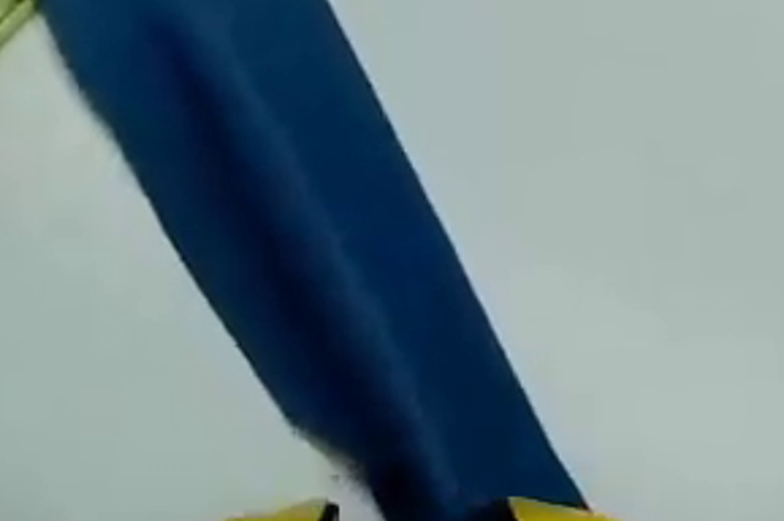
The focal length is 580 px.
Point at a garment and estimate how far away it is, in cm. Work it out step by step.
Location: (204, 47)
Endpoints: (202, 292), (411, 170)
Span in the image = sqrt((411 - 202)**2 + (292 - 170)**2) = 242 px
Actual span ~ 6.9 cm
Distance from the camera = focal length * actual span / span in the image = 580 * 6.9 / 242 = 16.5 cm
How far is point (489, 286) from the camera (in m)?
0.15
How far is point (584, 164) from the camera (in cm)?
17.2
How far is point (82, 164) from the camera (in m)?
0.17
